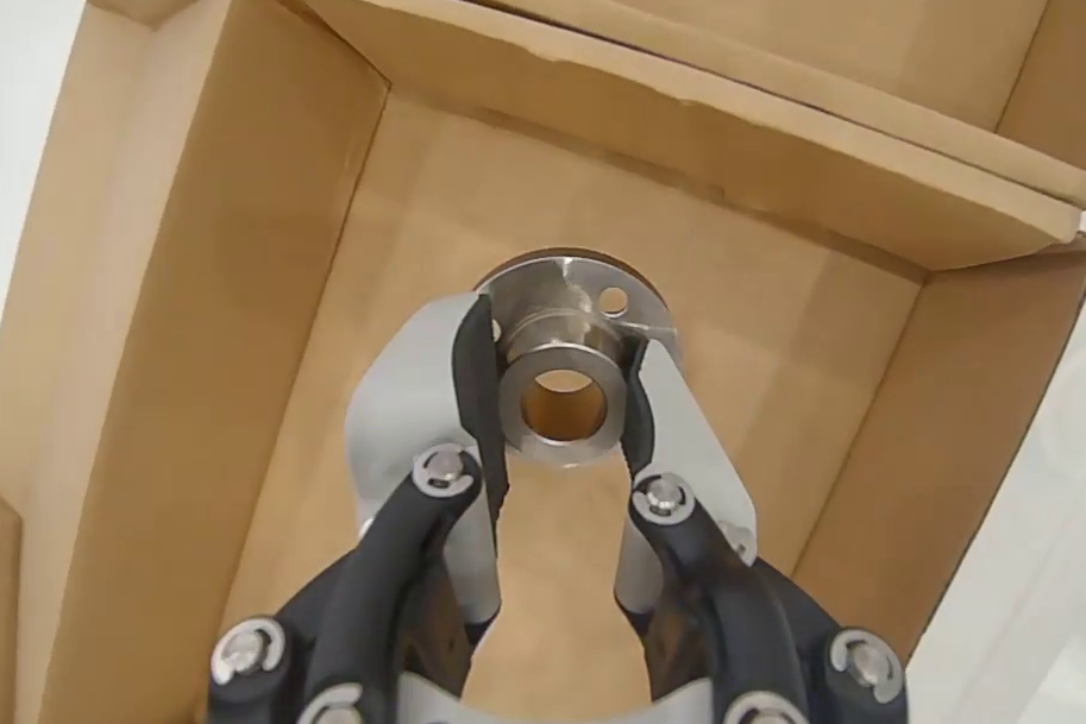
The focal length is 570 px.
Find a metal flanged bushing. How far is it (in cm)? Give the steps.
Location: (575, 316)
Edge pixels: (566, 249), (602, 454)
Apparent size = sqrt((602 - 566)**2 + (454 - 249)**2) = 208 px
Actual size ~ 4.6 cm
Depth = focal length * actual size / apparent size = 570 * 4.6 / 208 = 12.6 cm
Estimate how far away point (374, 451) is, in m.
0.087
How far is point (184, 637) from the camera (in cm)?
22.5
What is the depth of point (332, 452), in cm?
22.5
